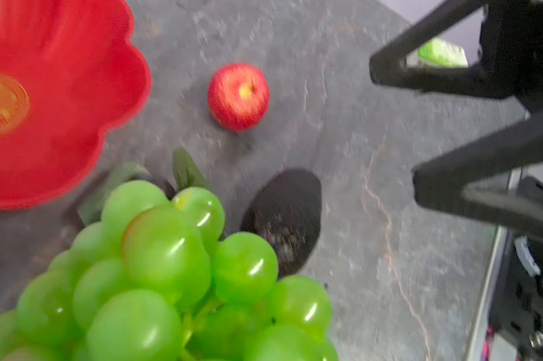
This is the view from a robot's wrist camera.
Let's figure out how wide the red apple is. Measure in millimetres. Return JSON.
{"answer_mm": 52}
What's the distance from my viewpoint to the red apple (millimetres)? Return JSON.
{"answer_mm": 304}
